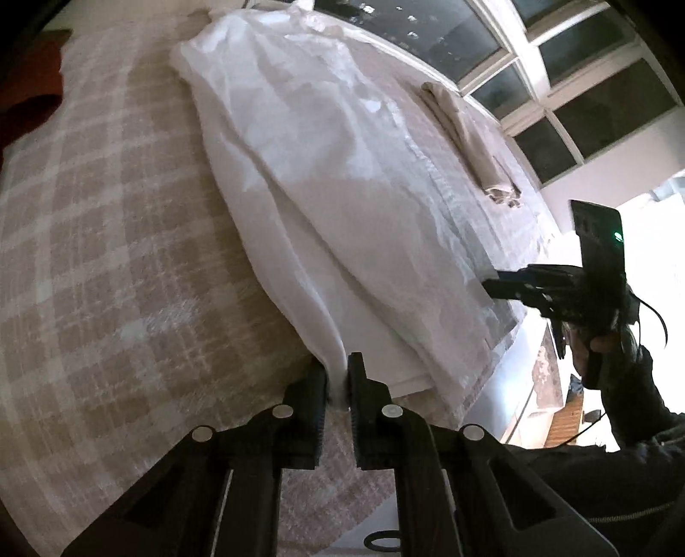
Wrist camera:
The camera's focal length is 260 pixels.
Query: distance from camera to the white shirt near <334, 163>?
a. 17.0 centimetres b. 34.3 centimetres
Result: a
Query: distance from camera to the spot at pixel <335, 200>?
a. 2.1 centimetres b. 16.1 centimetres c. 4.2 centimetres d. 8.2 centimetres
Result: b
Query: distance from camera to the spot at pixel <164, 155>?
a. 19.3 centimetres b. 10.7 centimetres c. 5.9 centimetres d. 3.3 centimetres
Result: b
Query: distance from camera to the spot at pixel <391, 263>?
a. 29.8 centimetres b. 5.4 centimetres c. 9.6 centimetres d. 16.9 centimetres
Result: d
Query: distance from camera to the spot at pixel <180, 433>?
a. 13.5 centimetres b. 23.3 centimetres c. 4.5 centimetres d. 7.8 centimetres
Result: d
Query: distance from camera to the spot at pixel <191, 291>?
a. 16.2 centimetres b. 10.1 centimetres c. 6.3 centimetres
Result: b
